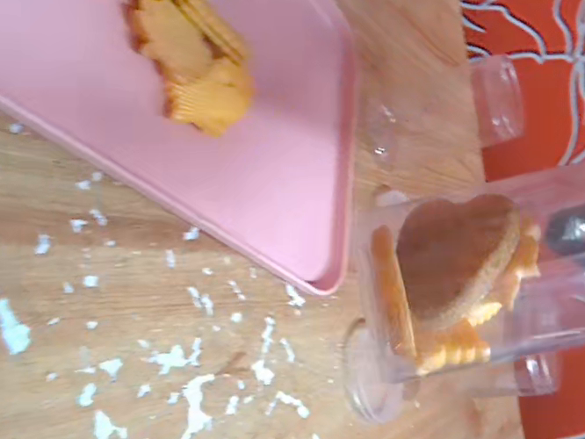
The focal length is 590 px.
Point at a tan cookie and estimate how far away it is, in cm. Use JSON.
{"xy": [455, 239], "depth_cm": 22.7}
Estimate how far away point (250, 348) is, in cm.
33.1
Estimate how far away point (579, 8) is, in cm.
81.7
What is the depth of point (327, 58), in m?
0.453
